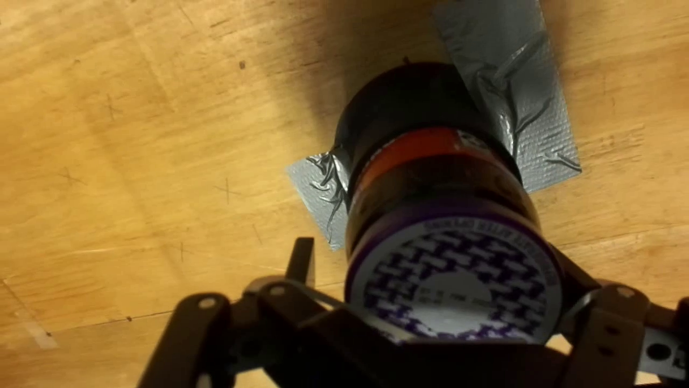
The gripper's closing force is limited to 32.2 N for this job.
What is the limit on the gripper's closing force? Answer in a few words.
32.2 N
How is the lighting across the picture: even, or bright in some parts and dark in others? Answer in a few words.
Uneven, with dark shadowed areas
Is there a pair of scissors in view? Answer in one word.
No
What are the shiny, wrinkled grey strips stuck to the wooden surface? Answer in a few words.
Pieces of duct tape
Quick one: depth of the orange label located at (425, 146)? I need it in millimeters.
It's roughly 152 mm from the lens.
